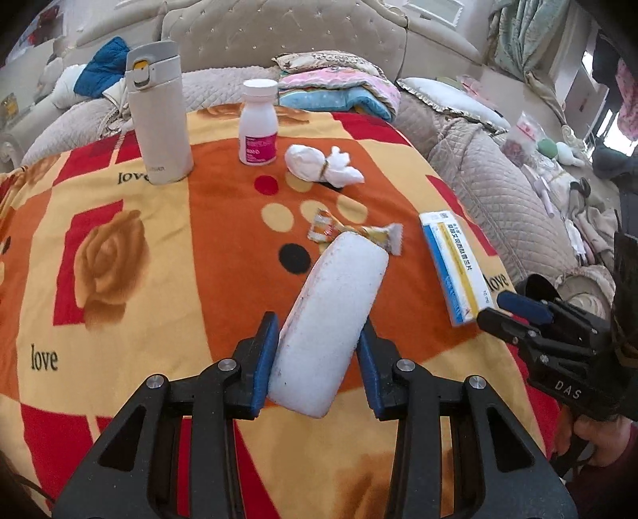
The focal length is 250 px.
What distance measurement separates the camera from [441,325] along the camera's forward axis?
19.9cm

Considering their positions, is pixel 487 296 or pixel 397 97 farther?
pixel 397 97

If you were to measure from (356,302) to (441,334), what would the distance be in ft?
0.46

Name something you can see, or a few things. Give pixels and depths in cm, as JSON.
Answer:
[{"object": "white thermos", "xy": [160, 116], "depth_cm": 18.4}, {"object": "pink label", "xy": [260, 149], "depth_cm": 27.0}, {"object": "white foam block", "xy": [335, 315], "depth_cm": 10.1}]

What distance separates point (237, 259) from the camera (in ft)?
0.69

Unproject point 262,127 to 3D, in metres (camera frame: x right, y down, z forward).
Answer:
(-0.062, -0.155, 0.251)

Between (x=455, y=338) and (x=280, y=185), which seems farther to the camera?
(x=280, y=185)

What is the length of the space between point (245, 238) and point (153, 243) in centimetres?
9.6

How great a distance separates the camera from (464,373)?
0.17 meters

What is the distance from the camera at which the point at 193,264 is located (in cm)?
19.9

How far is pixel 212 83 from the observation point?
750 mm

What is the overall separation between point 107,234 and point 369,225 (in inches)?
11.41

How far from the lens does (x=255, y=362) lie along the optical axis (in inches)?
3.17

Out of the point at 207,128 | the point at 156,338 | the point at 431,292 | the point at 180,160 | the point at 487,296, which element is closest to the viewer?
the point at 156,338

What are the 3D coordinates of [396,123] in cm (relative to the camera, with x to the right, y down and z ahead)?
(34.9, -59.3, 89.9)

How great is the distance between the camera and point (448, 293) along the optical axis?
19.8cm

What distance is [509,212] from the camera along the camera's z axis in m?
0.68

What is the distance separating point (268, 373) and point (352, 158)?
319mm
